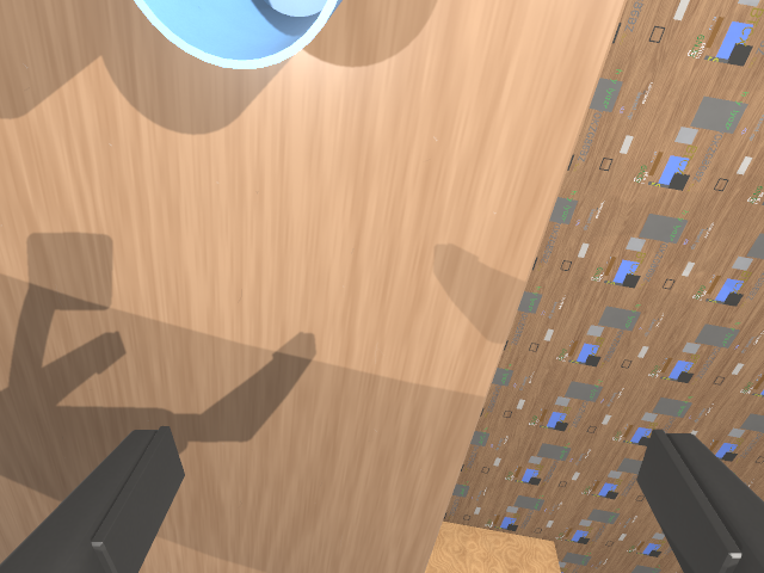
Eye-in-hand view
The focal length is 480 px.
How far is the spot at (44, 18) from where the fingertips are in millimetres? Tell me briefly.
Looks like 302mm.

What two moves in the plane at right angles to the fingers would put the TCP in line with the spot at (377, 476) in millimetres? Answer in a sentence.
Move 17mm to the left and 261mm down to align with the spot at (377, 476).

To center the gripper on the spot at (59, 242), go left or right? Answer in a sentence.
The answer is left.

Along the gripper's pointing direction, would the spot at (59, 242) lie beyond a 110mm advance?
Yes.

